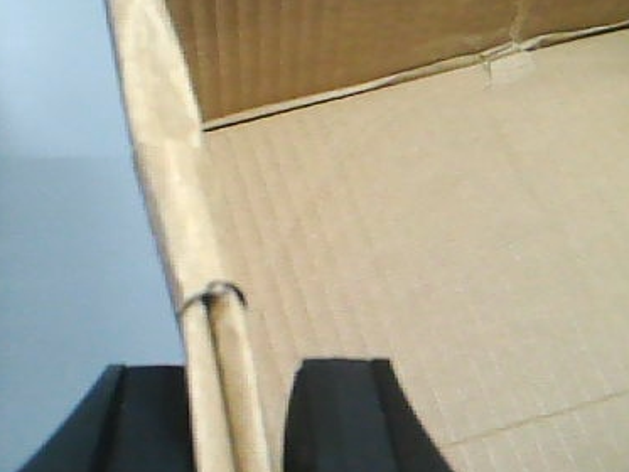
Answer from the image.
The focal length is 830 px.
### please estimate depth for point (x=575, y=225)
Roughly is fine.
33 cm

### please estimate depth for point (x=538, y=450)
Roughly is fine.
30 cm

### please estimate depth for point (x=557, y=76)
Roughly is fine.
36 cm

### please estimate depth for point (x=516, y=413)
Roughly is fine.
30 cm

